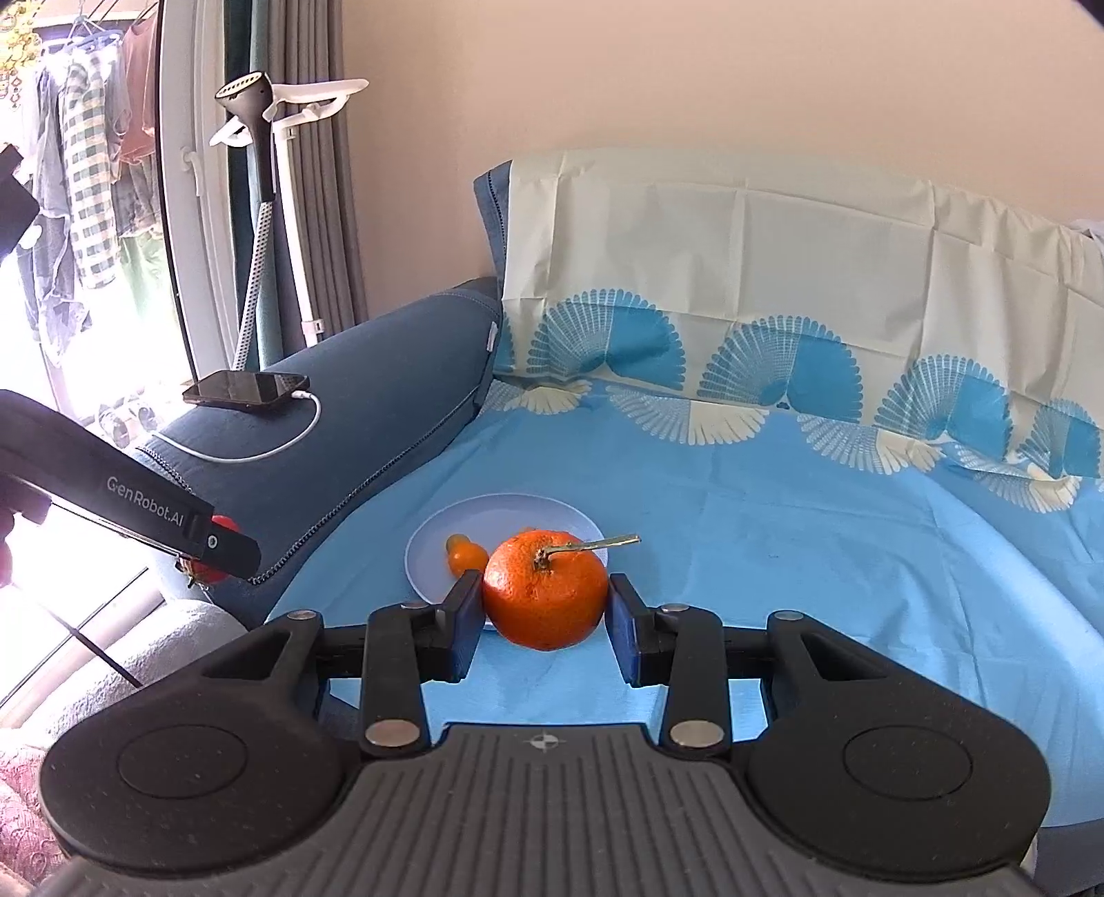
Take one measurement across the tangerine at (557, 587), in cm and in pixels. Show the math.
Physical size: about 3.3 cm
Edges: (553, 651), (562, 530)
Apparent size = sqrt((562 - 553)^2 + (651 - 530)^2) = 121 px
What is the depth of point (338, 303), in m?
1.10
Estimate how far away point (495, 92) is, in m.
0.84
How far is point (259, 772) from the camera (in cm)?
4.5
